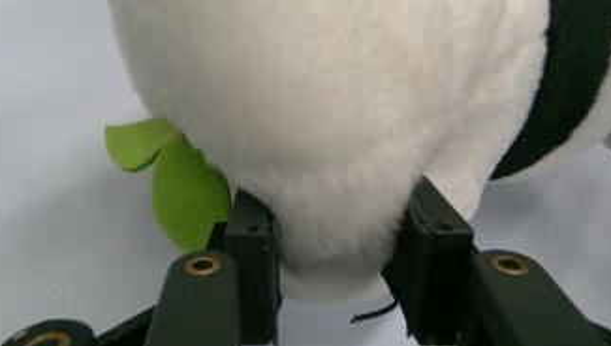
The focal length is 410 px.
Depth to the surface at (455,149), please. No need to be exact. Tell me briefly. Approximately 10 cm.
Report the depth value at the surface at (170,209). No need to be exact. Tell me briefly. Around 11 cm.
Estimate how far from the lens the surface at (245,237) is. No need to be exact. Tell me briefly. 8 cm from the camera.
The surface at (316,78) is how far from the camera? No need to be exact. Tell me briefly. Depth: 9 cm.
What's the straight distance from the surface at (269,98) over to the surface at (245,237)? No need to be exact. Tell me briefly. roughly 3 cm
